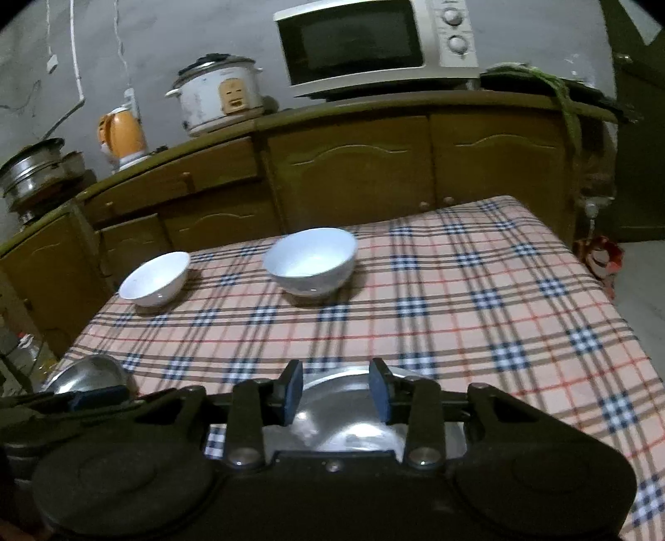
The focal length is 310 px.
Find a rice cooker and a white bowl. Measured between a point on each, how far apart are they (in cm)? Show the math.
Rice cooker: at (218, 94), depth ≈ 69.9 cm
White bowl: at (312, 261), depth ≈ 46.7 cm
Gap across the image ≈ 59.0 cm
Depth gap = 69.9 - 46.7 = 23.2 cm
Distance = √(gap across the image² + depth gap²) = √(59.0² + 23.2²) = 63.4 cm
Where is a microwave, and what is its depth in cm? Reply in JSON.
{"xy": [338, 45], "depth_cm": 53.8}
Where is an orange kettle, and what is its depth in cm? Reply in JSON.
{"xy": [121, 136], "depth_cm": 76.8}
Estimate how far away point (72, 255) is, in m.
0.823
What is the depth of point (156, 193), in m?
0.705
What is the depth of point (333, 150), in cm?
60.0
